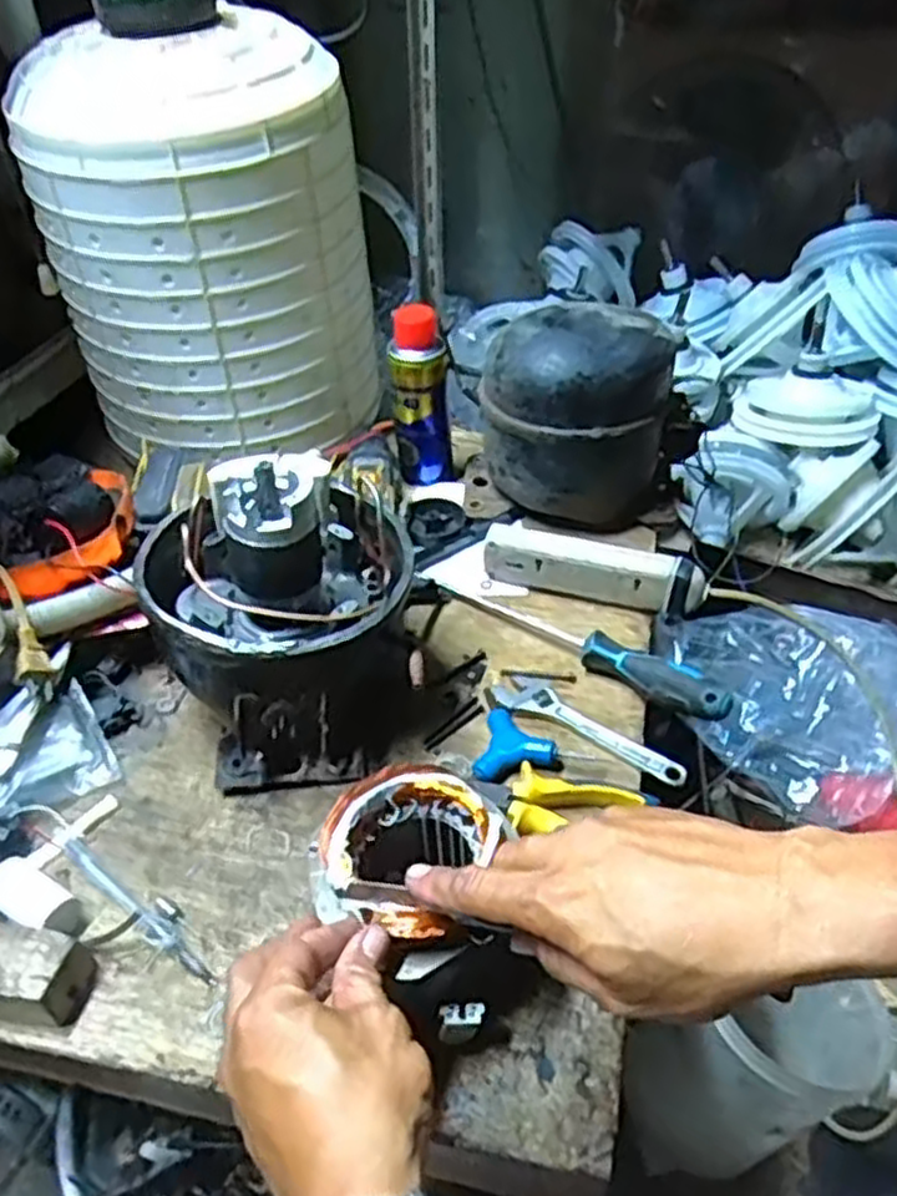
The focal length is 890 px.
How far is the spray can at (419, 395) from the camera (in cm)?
79.8
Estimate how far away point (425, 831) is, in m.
0.444
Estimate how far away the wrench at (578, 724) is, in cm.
62.8
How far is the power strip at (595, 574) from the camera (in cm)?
71.2
